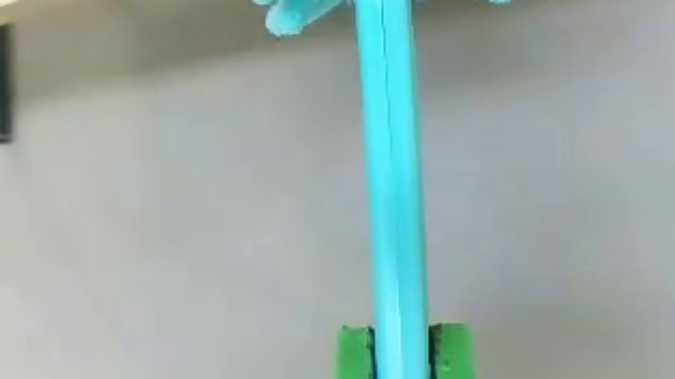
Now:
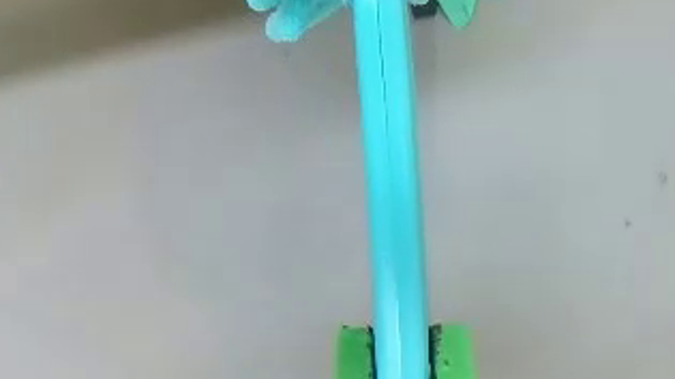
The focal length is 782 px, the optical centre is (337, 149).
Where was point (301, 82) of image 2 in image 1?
[603, 48]
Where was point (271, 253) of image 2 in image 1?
[568, 234]
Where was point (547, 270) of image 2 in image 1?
out of view
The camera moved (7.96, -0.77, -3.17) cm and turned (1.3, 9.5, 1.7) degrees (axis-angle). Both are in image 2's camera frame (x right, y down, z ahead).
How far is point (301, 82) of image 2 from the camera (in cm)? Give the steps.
Match in image 1: (603, 48)
Lens distortion: too large to triangulate
Depth by eye ≈ 38.8 cm
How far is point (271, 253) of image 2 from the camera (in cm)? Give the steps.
Match in image 1: (568, 234)
Lens distortion: too large to triangulate
Depth by eye ≈ 38.1 cm
